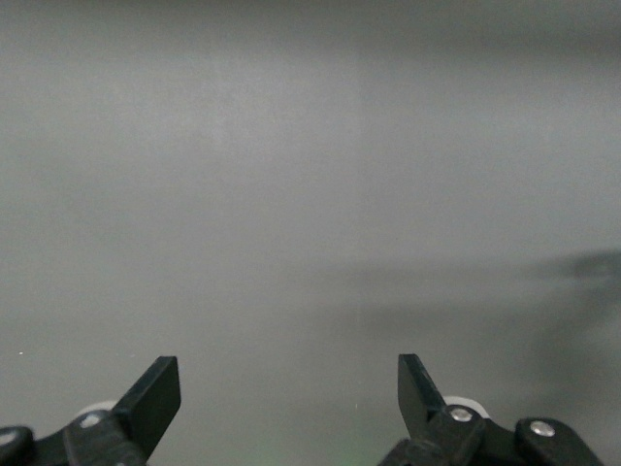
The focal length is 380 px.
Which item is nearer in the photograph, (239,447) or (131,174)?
(131,174)

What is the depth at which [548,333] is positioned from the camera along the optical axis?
0.617 m

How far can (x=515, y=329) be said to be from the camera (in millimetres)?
616

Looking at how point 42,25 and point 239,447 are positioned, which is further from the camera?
point 239,447

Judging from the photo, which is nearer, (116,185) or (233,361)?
(116,185)

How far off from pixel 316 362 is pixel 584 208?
49.2 centimetres

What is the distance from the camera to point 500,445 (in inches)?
3.92

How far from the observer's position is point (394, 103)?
0.558 metres

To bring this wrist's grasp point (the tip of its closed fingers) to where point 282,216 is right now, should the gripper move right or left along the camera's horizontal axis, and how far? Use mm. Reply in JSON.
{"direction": "left", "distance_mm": 37}

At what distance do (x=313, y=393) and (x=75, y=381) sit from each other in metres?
0.405

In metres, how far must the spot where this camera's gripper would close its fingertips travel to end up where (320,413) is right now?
0.533

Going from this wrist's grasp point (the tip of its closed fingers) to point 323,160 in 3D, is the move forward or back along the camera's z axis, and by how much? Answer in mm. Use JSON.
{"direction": "forward", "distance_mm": 408}

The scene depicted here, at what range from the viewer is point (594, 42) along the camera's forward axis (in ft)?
1.785

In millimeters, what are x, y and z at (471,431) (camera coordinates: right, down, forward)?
(41, 51, 98)

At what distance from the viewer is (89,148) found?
569 millimetres

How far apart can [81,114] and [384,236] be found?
19.54 inches

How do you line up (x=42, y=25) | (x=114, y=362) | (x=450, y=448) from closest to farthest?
(x=450, y=448), (x=42, y=25), (x=114, y=362)

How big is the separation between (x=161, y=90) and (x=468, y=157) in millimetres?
472

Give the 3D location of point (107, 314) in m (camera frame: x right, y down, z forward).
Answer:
(-0.338, 0.126, 0.612)

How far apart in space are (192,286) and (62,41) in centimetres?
40.8

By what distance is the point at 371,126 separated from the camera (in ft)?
1.848

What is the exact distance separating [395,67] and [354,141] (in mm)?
121

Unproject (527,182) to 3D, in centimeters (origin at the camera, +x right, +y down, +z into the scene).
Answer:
(33.0, -8.5, 57.6)

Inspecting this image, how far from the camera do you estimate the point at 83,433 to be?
0.325 feet

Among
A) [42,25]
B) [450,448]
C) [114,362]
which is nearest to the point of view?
[450,448]

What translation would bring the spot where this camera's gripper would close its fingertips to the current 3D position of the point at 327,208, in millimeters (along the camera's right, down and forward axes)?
(32, -107, 419)

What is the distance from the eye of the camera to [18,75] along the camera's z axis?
1.811ft
